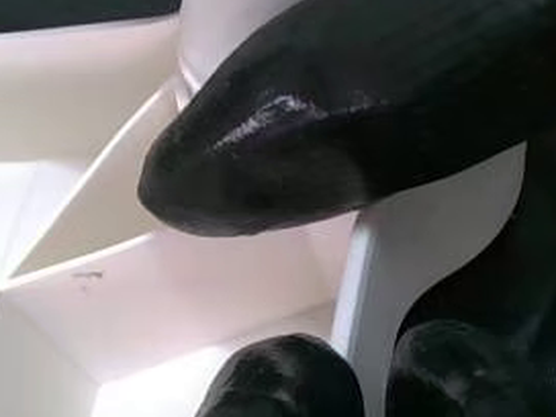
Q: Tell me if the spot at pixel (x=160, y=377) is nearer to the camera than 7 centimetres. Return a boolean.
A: False
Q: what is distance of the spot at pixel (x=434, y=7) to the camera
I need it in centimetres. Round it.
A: 8 centimetres.
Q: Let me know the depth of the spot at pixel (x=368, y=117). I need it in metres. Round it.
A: I'd estimate 0.09 metres.
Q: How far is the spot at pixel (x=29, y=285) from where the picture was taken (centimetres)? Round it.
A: About 13 centimetres.
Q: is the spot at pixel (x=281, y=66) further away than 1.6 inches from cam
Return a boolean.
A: True
